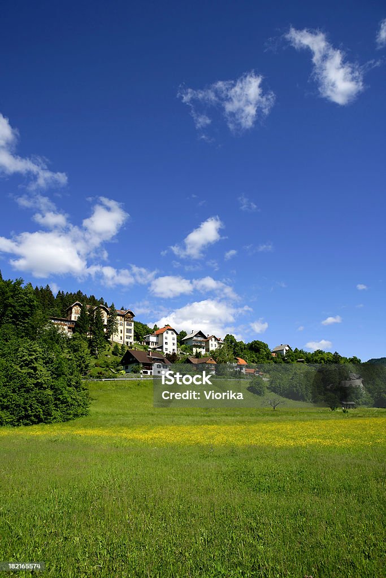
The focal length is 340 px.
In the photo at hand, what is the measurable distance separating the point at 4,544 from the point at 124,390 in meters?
62.8

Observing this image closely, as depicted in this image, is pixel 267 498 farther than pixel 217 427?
No

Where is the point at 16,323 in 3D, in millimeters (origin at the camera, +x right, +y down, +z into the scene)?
(-33621, 6519, 65438)

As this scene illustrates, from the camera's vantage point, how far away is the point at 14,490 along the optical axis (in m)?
11.7

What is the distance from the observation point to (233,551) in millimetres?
7168

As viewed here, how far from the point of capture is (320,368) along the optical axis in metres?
76.1

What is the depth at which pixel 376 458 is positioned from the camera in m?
17.0

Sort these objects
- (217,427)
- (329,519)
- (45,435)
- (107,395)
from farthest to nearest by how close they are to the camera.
1. (107,395)
2. (217,427)
3. (45,435)
4. (329,519)

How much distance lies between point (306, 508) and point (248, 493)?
216 centimetres

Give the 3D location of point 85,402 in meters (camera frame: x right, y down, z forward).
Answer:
(-15.26, 16.19, 48.78)

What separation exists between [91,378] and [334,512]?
75.4 meters

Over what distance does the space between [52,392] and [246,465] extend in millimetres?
35429

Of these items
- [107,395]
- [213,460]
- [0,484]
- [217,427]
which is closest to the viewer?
[0,484]

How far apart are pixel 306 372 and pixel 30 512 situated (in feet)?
246

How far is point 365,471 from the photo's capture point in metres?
13.8

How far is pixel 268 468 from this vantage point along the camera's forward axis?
48.8 ft

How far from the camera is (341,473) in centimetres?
1358

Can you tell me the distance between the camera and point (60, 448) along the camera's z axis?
20984 mm

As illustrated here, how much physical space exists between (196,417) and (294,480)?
35510 millimetres

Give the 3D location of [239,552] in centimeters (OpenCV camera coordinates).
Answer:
(97, 544, 706)

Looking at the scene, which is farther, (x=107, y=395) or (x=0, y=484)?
(x=107, y=395)

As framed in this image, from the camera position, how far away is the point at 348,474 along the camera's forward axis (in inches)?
527

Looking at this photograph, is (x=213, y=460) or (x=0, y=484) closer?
(x=0, y=484)
